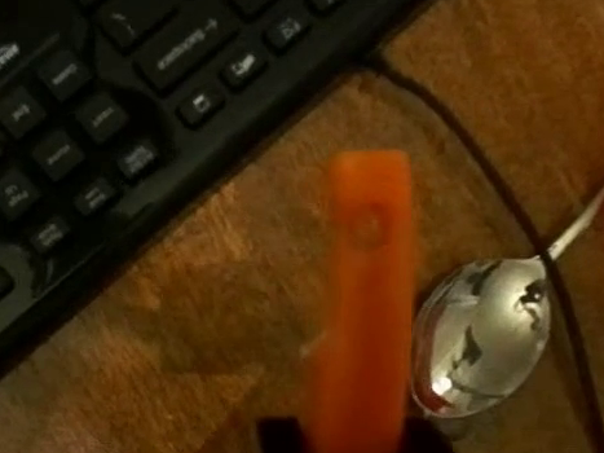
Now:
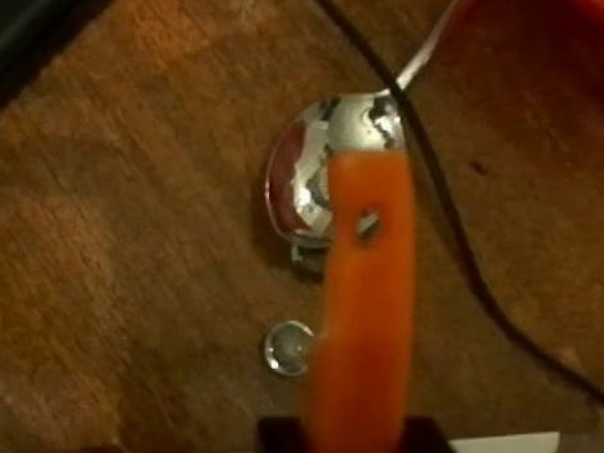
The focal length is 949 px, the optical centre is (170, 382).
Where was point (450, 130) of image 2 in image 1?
[596, 298]
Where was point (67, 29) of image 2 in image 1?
[228, 174]
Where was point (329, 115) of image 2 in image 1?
[479, 288]
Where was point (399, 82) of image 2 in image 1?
[550, 248]
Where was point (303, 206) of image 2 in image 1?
[443, 386]
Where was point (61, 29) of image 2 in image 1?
[222, 175]
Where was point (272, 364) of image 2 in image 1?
out of view
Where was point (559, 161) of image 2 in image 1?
out of view
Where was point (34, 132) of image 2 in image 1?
[184, 270]
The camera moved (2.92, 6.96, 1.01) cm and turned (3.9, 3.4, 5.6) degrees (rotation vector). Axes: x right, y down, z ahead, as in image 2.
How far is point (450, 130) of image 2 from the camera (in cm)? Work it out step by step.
Match in image 1: (596, 298)
Lens distortion: small
Without the rotation = (596, 298) rotated by (-3.9, -3.4, -5.6) degrees = (521, 327)
Shift in y = 327 − 130 = 197 px
Pixels from centre = 327 − 382 = -55 px
Depth = (focal length × move down − pixels from centre × move ahead) ÷ shift = (949 × 6.96 − (-55) × 1.01) ÷ 197 = (6605.04 − (-55.55)) ÷ 197 = 6660.59 ÷ 197 = 33.8 cm
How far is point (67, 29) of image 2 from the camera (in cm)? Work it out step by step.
Match in image 1: (228, 174)
Lens distortion: small
Without the rotation = (228, 174) rotated by (-3.9, -3.4, -5.6) degrees = (154, 239)
Shift in y = 239 − 29 = 210 px
Pixels from centre = 239 − 382 = -143 px
Depth = (focal length × move down − pixels from centre × move ahead) ÷ shift = (949 × 6.96 − (-143) × 1.01) ÷ 210 = (6605.04 − (-144.43)) ÷ 210 = 6749.47 ÷ 210 = 32.1 cm
